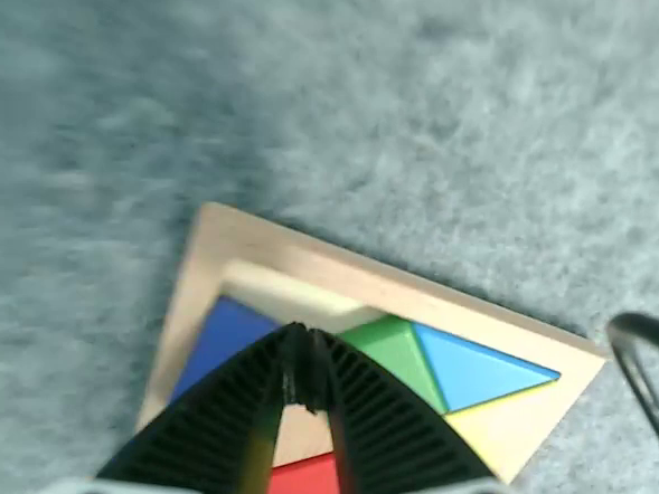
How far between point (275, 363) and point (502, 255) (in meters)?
0.07

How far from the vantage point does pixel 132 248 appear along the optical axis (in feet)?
0.46

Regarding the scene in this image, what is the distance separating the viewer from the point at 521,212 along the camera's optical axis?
5.25 inches

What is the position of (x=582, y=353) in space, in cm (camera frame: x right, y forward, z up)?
(7.2, 14.4, -3.1)

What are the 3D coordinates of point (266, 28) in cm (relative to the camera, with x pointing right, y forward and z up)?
(-1.4, 11.4, 4.9)

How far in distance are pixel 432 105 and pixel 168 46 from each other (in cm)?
6.3

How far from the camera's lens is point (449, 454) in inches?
3.35

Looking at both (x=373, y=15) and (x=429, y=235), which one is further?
(x=429, y=235)

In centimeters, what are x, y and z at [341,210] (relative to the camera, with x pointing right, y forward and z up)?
(0.3, 13.5, 1.0)

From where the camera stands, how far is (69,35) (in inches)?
4.57

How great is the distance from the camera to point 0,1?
4.44 inches

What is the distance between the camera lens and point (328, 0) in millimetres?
111

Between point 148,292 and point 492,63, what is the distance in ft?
0.36

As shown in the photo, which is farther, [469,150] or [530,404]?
[530,404]

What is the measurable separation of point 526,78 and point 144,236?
0.347 ft

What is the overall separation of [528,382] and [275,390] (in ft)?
0.27

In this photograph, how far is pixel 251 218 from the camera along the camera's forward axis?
13.1 centimetres

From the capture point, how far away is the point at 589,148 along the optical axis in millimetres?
125

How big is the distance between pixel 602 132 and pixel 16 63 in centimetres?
14.1

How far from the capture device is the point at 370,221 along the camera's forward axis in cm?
13.6

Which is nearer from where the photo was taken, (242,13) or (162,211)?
(242,13)
